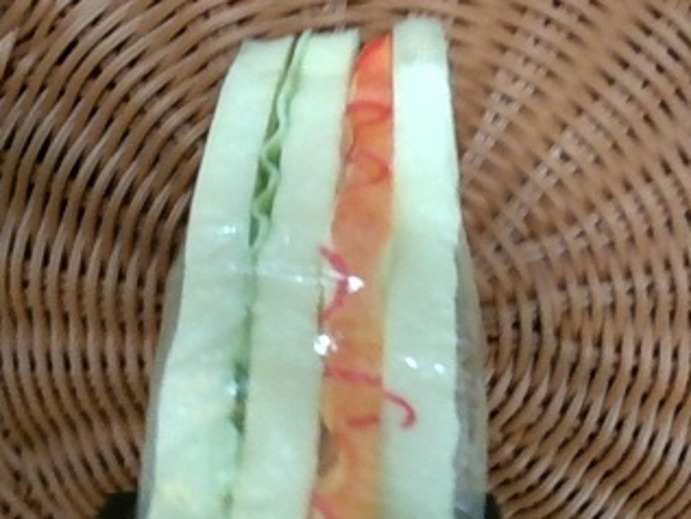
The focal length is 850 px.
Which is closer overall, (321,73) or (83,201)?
(321,73)

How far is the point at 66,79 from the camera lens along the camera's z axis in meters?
0.20

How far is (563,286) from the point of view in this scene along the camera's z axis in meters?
0.21

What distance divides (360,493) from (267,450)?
0.02m

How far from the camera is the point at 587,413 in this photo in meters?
0.22

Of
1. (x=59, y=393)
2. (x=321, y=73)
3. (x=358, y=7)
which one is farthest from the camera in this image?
(x=59, y=393)

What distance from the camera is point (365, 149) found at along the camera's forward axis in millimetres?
162

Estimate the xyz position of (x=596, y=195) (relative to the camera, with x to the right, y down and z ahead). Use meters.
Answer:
(0.061, -0.016, 0.205)

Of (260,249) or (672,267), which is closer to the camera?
(260,249)

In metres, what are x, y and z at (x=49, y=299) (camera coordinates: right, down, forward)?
(-0.074, 0.010, 0.215)

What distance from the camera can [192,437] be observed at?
140mm

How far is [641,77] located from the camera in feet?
0.65

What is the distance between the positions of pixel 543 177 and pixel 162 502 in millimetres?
120

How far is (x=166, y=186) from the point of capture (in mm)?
209

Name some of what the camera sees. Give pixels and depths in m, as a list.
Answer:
- sandwich (323, 448): 0.137 m

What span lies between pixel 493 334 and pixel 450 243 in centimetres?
6.9

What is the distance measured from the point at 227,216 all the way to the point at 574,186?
0.09 meters

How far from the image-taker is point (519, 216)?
0.21m
